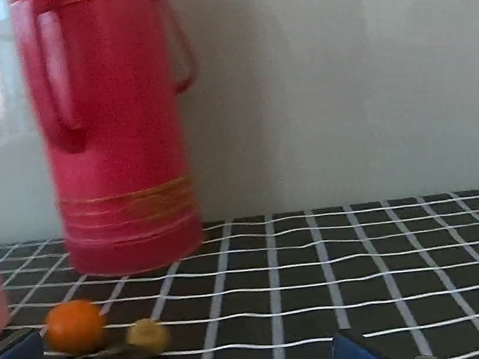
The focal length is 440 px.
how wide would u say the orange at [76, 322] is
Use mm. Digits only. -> 41
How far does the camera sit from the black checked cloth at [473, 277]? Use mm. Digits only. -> 297
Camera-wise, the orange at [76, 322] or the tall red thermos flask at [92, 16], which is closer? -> orange
